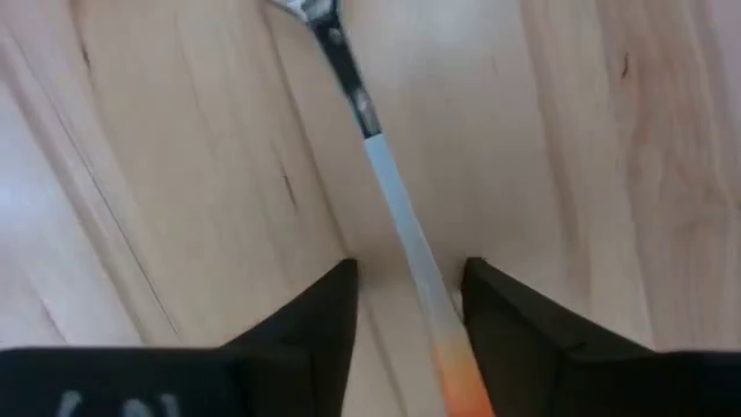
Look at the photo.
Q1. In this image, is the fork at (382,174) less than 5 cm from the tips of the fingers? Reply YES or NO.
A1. YES.

